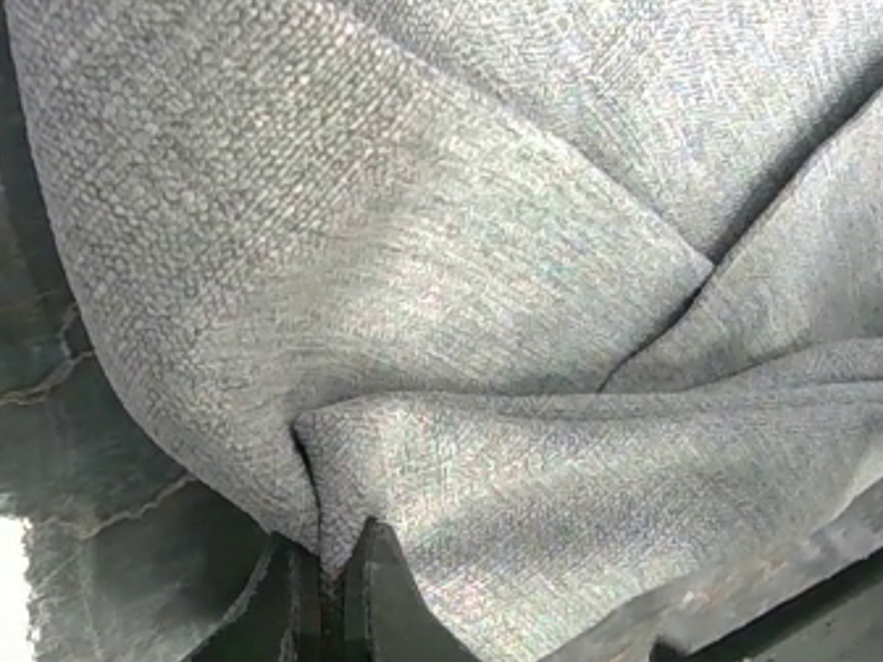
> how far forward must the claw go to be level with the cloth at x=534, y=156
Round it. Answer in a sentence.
Only counting the approach direction, the cloth at x=534, y=156 is forward of the fingertip plane by 4 centimeters.
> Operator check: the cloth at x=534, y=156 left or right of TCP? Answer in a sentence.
With the gripper as reference, the cloth at x=534, y=156 sits to the right.
